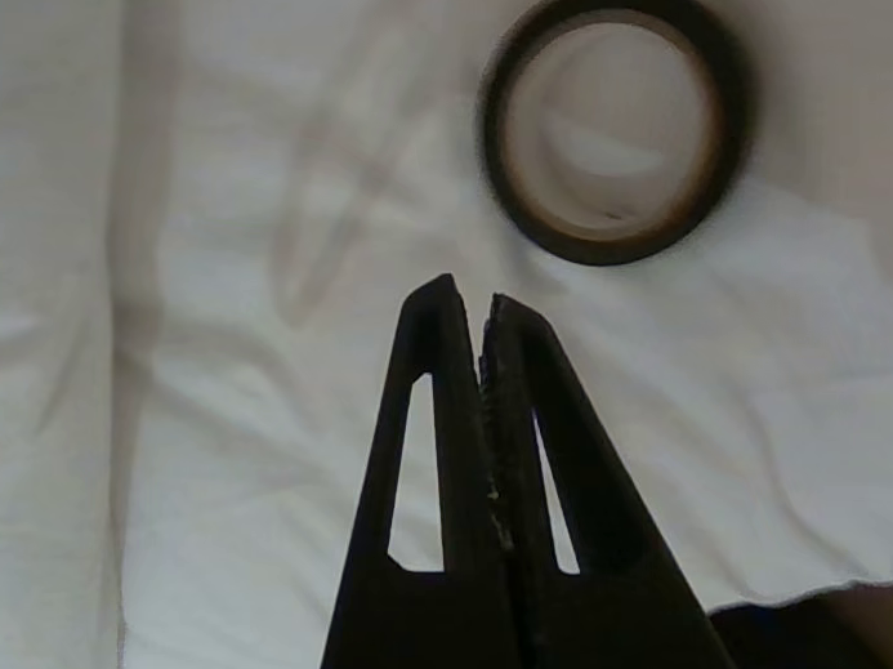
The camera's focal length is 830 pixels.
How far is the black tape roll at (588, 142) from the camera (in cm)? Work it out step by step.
Actual span ≈ 5.8 cm
Edges: (512, 219), (715, 17)
Span in pixels = √((715 - 512)² + (219 - 17)²) = 286 px
Distance from the camera = focal length · actual span / span in pixels = 830 · 5.8 / 286 = 16.8 cm
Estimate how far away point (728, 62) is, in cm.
16.4
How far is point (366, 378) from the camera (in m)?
0.232
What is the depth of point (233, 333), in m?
0.248
